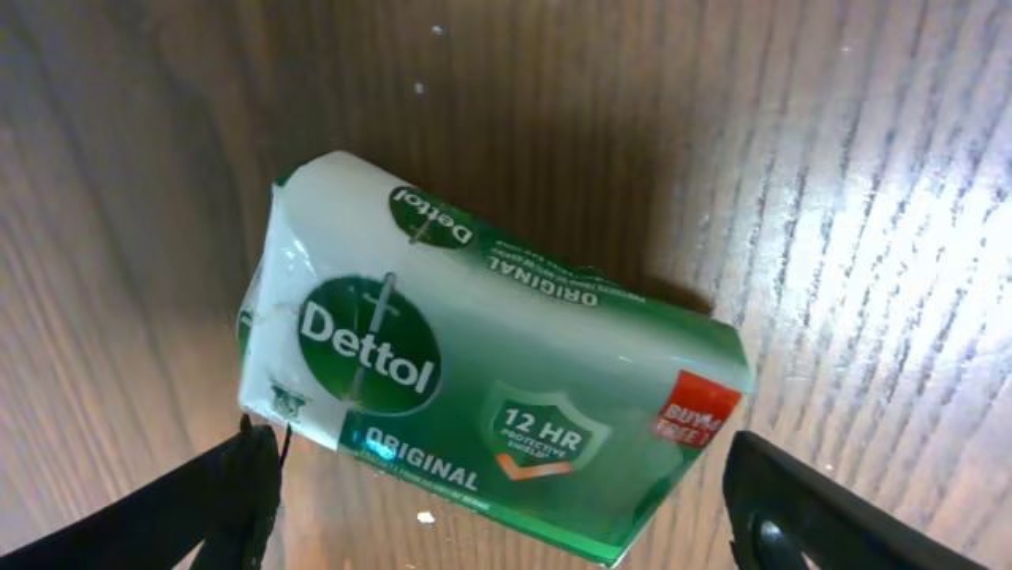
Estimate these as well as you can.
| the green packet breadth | 0.048 m |
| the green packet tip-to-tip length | 0.080 m |
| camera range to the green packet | 0.084 m |
